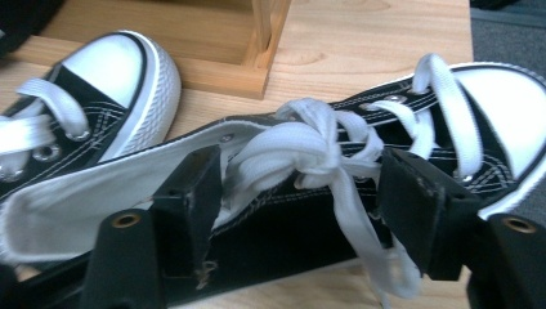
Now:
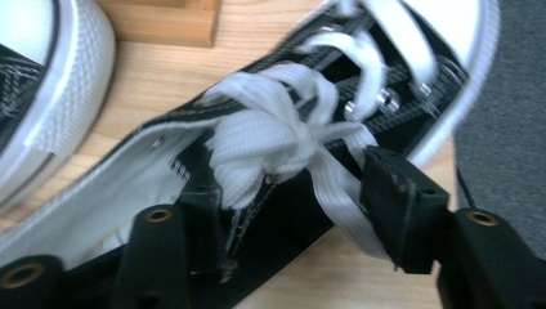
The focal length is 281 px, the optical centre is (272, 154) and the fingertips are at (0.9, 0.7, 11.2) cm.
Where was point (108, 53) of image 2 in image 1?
[175, 99]
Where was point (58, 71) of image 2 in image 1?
[138, 113]
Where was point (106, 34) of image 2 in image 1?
[176, 84]
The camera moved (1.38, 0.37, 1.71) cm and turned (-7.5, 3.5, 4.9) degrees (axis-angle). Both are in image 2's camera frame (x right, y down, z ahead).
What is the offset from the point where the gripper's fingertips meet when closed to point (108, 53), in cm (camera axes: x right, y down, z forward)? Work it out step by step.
In image 1: (175, 99)
Lens distortion: small
Without the rotation = (175, 99) rotated by (7.5, -3.5, -4.9) degrees = (145, 68)
Parallax in x = 145 - 108 = 37 px
Pixels from centre = 145 - 272 = -127 px
Depth = (focal length * move right - pixels from centre * move ahead) / parallax = (281 * 1.38 - (-127) * 1.71) / 37 = (387.78 - (-217.17)) / 37 = 604.95 / 37 = 16.4 cm
Right of the camera = (x - centre x) * depth / focal length = (108 - 272) * 16.4 / 281 = -9.6 cm
Down from the camera = (y - centre y) * depth / focal length = (53 - 154) * 16.4 / 281 = -5.9 cm
From the fingertips = (right, down, depth) - fingertips = (-9.6, -5.9, 16.4) - (0.9, 0.7, 11.2) = (-10.5, -6.6, 5.2) cm
Between the fingers? no
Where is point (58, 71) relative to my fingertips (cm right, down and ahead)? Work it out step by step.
In image 1: (138, 113)
Lens distortion: small
Without the rotation = (138, 113) rotated by (7.5, -3.5, -4.9) degrees = (108, 86)
Parallax in x = 108 - 58 = 50 px
Pixels from centre = 108 - 272 = -164 px
Depth = (focal length * move right - pixels from centre * move ahead) / parallax = (281 * 1.38 - (-164) * 1.71) / 50 = (387.78 - (-280.44)) / 50 = 668.22 / 50 = 13.4 cm
Right of the camera = (x - centre x) * depth / focal length = (58 - 272) * 13.4 / 281 = -10.2 cm
Down from the camera = (y - centre y) * depth / focal length = (71 - 154) * 13.4 / 281 = -4.0 cm
From the fingertips = (right, down, depth) - fingertips = (-10.2, -4.0, 13.4) - (0.9, 0.7, 11.2) = (-11.1, -4.7, 2.2) cm
Between the fingers? no
